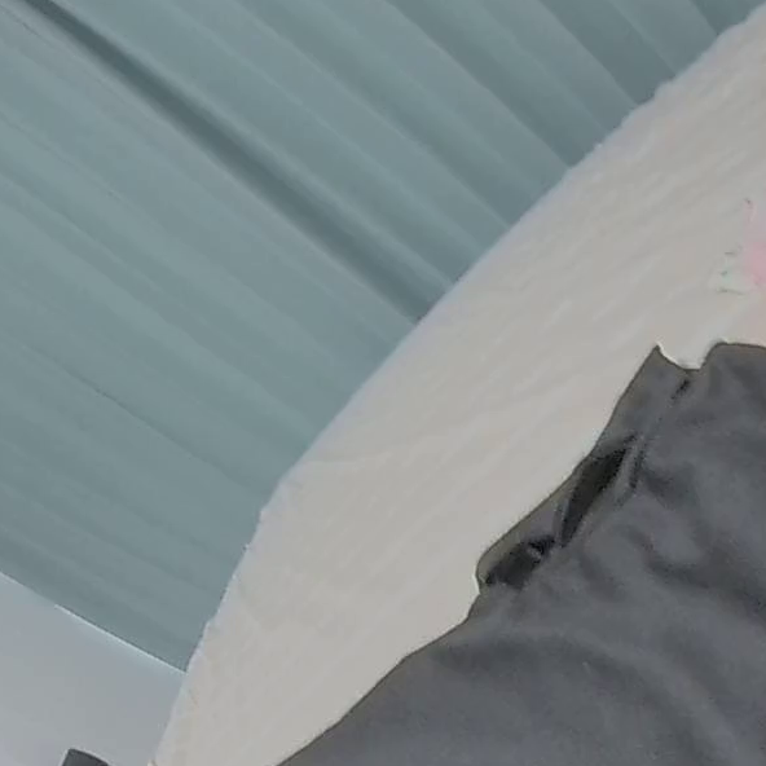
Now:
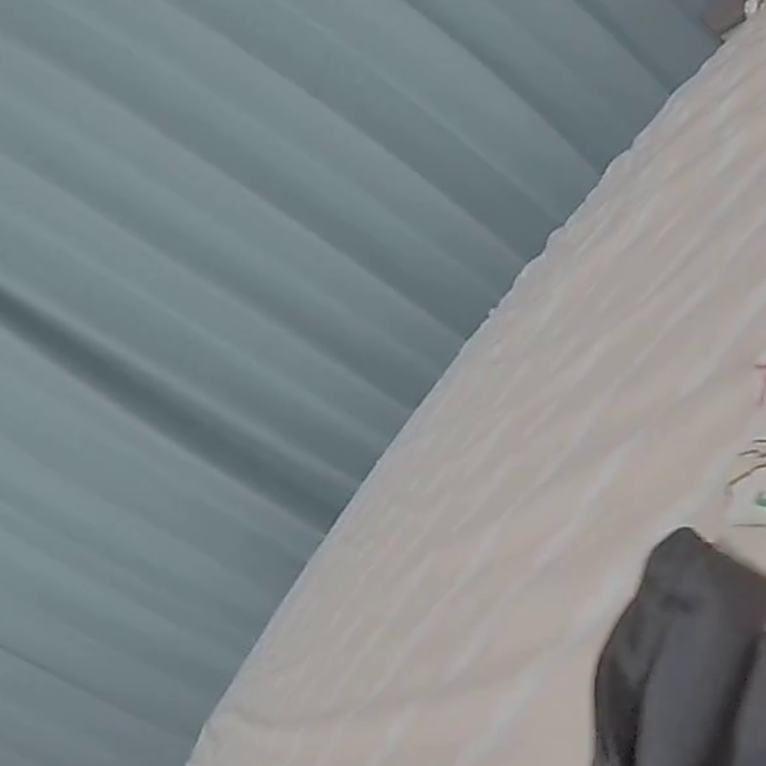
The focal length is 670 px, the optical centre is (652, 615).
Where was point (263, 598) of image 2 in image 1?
[349, 376]
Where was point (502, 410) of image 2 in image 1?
[590, 224]
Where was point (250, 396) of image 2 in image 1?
[365, 191]
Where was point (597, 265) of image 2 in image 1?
[687, 120]
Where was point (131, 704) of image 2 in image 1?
[212, 459]
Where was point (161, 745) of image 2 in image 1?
[233, 501]
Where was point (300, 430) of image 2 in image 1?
[407, 227]
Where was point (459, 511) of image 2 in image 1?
[544, 294]
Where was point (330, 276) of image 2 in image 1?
[455, 91]
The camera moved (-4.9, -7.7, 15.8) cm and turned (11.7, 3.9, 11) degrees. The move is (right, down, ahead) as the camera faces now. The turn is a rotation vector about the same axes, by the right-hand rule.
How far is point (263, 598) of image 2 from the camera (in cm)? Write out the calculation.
In image 1: (349, 376)
Lens distortion: too large to triangulate
Depth by eye ≈ 139.3 cm
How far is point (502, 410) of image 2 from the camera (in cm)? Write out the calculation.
In image 1: (590, 224)
Lens distortion: too large to triangulate
Depth by eye ≈ 56.0 cm
